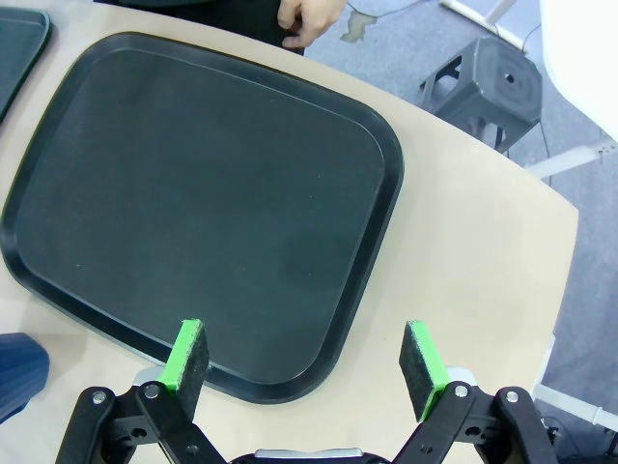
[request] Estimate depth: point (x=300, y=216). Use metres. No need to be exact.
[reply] About 0.29 metres.
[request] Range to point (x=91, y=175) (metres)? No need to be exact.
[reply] About 0.27 metres.
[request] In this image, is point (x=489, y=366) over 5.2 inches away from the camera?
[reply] Yes.
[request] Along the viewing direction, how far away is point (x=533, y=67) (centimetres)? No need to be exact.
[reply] About 87 centimetres.
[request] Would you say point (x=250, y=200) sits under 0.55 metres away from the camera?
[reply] Yes.
